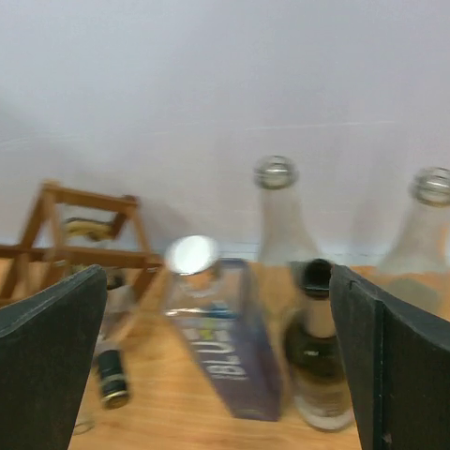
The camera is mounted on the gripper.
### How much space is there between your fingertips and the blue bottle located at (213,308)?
Approx. 14.3 centimeters

